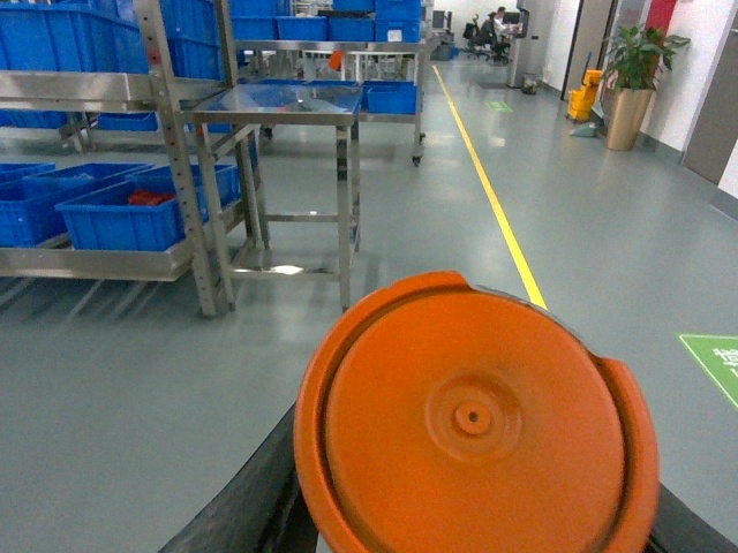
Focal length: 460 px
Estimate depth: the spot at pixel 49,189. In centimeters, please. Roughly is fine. Roughly 193 centimeters from the viewpoint.
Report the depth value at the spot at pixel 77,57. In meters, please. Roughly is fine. It's about 1.24 meters away.
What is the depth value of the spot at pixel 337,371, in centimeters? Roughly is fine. The camera is 7 centimeters from the spot at pixel 337,371.
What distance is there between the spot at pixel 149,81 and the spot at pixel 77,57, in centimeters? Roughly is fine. I'd say 18 centimeters.
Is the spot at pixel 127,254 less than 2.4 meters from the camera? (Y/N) Y
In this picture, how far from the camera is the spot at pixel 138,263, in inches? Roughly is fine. Somewhere near 61 inches.
